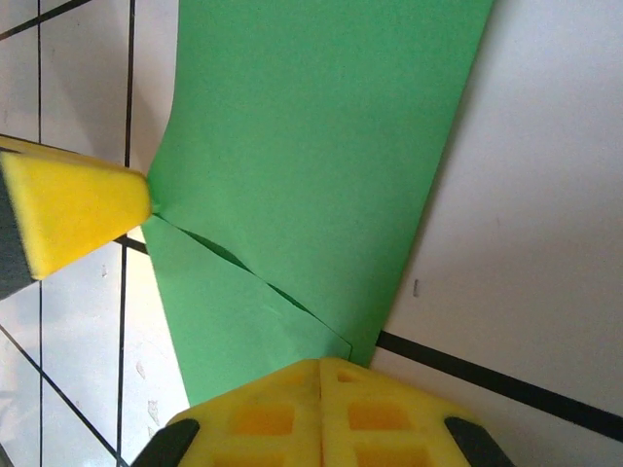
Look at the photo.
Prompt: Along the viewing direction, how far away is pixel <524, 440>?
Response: 69 millimeters

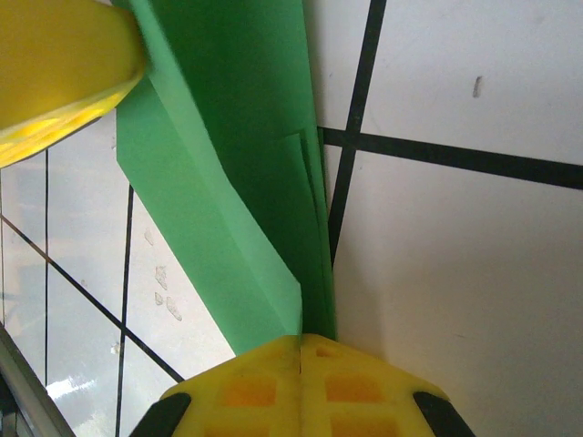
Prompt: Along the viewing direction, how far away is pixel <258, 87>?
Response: 91 millimeters

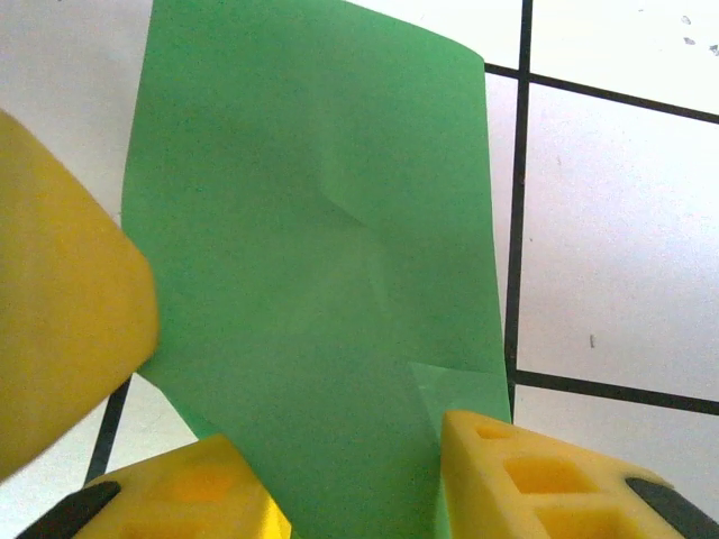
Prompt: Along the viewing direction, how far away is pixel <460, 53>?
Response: 147 millimeters

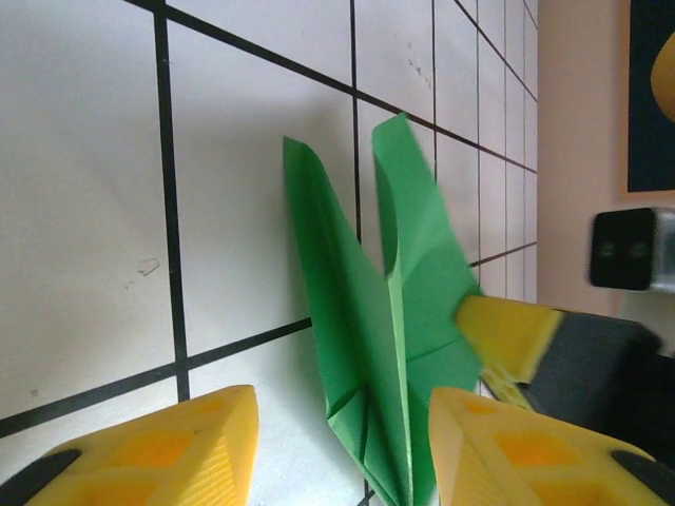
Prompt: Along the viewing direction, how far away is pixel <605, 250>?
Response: 216 millimeters

